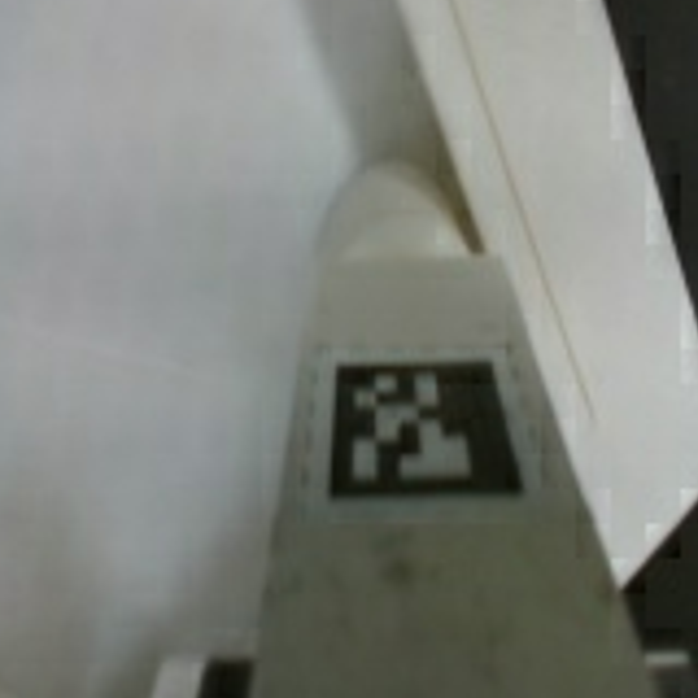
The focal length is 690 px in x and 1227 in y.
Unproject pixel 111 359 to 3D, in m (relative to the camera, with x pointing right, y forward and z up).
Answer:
(-0.051, 0.149, -0.001)

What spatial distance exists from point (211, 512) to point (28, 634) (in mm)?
45

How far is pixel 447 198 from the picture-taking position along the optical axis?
0.14 metres

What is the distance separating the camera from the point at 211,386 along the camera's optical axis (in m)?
0.15

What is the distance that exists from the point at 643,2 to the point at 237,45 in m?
0.08

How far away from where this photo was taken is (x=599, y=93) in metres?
0.12

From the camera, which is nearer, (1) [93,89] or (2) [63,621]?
(1) [93,89]

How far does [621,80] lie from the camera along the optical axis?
11.6 cm

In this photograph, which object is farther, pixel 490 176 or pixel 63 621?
pixel 63 621

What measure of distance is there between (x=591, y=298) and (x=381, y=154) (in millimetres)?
46

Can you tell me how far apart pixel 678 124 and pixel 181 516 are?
119 mm

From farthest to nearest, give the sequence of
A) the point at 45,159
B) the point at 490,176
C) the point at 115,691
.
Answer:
1. the point at 115,691
2. the point at 45,159
3. the point at 490,176

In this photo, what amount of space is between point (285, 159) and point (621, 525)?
3.09 inches

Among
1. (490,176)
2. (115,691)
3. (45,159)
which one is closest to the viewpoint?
(490,176)

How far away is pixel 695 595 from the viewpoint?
17.0 cm

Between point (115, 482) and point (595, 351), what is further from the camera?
point (115, 482)

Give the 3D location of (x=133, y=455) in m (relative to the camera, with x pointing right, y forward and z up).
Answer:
(-0.047, 0.153, -0.013)

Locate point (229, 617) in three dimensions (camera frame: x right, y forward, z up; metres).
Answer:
(-0.028, 0.161, -0.035)

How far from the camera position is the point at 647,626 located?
17.1 cm

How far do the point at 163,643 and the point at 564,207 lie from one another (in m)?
0.10

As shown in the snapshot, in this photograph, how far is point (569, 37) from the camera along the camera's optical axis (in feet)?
0.38

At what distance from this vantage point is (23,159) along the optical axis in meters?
0.14

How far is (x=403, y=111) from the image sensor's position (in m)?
0.14
